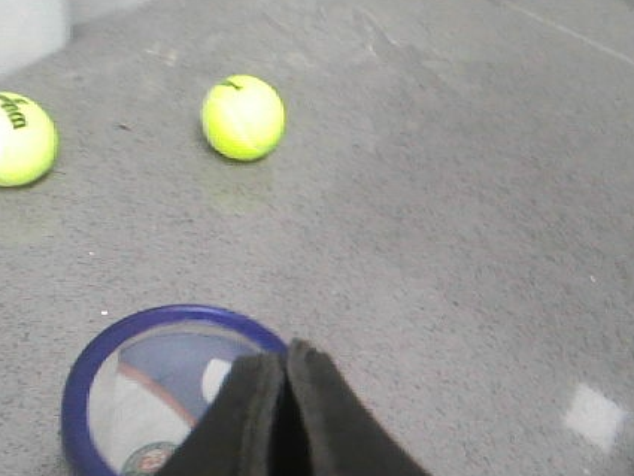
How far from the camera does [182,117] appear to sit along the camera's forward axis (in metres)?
0.625

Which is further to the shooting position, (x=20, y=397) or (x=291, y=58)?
(x=291, y=58)

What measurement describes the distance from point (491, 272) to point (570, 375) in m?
0.095

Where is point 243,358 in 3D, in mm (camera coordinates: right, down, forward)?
(-12, 20, 119)

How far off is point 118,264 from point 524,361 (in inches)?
11.51

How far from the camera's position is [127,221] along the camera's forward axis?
1.760 feet

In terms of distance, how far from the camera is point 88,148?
57.8 cm

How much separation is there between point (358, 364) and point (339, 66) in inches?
13.43

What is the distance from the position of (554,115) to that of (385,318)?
328 millimetres

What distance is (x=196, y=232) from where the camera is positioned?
543 millimetres

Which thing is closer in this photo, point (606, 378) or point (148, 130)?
point (606, 378)

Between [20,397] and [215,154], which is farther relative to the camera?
[215,154]

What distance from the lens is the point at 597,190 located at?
0.666 meters

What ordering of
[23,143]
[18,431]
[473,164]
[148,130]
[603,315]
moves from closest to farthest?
[18,431]
[23,143]
[603,315]
[148,130]
[473,164]

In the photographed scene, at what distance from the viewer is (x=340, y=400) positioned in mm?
102

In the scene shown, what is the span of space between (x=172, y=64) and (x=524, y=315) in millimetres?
379

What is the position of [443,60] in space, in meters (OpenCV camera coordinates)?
(0.130, -0.183, 0.760)

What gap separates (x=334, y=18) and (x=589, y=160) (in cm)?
29.5

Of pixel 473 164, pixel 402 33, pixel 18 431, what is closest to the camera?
pixel 18 431

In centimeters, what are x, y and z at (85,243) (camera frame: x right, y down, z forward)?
(-16.5, 0.4, 51.6)

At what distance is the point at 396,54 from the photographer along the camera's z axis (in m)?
0.750

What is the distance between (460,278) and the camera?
1.847 feet

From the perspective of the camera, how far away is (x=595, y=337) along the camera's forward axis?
551 millimetres
